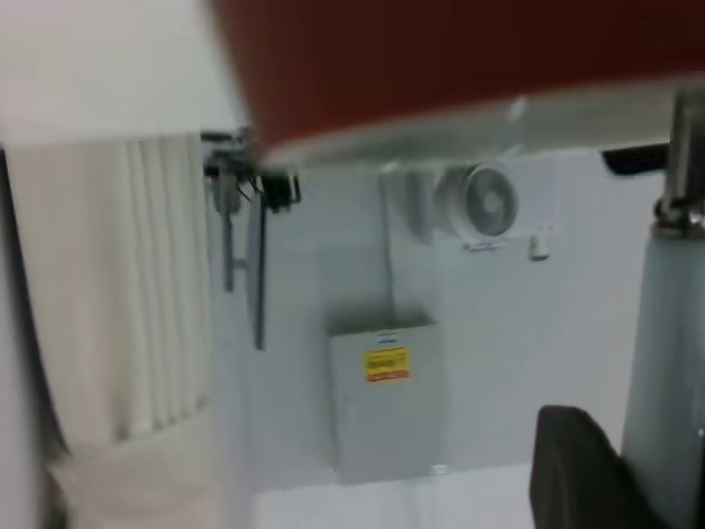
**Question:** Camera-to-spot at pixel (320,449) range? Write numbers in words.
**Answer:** three hundred twenty-five centimetres

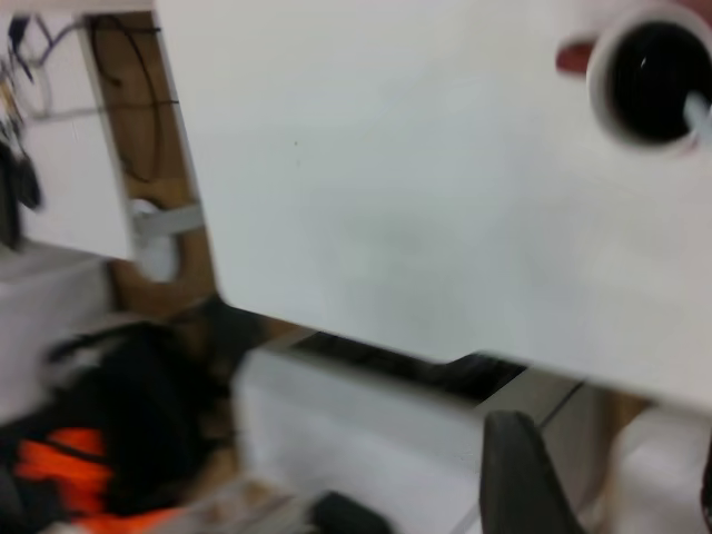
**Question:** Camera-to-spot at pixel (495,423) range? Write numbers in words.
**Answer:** twelve centimetres

